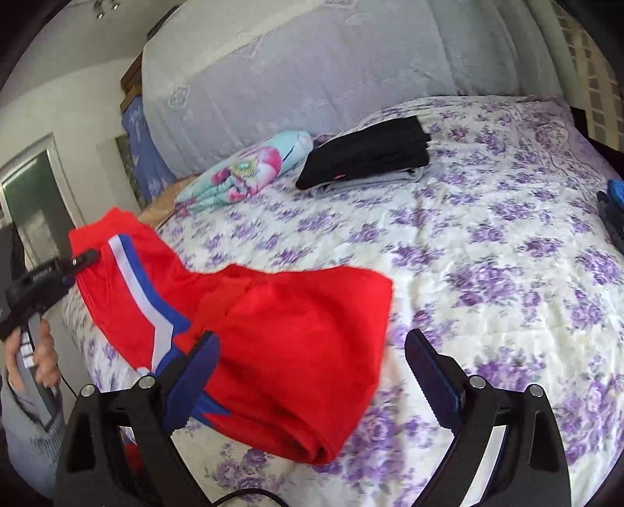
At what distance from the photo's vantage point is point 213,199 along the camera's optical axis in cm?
69.2

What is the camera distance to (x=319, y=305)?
18.2 centimetres

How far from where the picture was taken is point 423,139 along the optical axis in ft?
1.251

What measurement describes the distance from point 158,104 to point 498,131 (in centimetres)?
149.8

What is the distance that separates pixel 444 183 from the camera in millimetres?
367

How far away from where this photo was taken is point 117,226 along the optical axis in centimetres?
23.4

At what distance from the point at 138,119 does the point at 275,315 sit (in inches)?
74.66

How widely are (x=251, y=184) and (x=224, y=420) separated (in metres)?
0.595

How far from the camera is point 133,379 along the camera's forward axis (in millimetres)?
208

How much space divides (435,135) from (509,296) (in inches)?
22.91

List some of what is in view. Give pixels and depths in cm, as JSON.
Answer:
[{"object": "covered headboard", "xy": [312, 70], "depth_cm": 67.1}, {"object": "red pants", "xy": [273, 351], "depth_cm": 15.2}, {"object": "black folded garment", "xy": [366, 156], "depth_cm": 42.1}, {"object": "floral bedspread", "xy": [487, 272], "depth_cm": 18.3}, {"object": "folded turquoise flowered blanket", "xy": [250, 172], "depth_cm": 61.4}]

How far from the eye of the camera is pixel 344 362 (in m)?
0.147

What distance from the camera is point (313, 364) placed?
14.3 cm

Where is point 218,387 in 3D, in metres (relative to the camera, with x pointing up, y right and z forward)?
(-0.085, -0.067, 0.145)

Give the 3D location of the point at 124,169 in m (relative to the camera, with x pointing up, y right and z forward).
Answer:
(0.773, -1.521, 1.364)

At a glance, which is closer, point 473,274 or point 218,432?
point 218,432

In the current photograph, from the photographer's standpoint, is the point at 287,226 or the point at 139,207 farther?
the point at 139,207
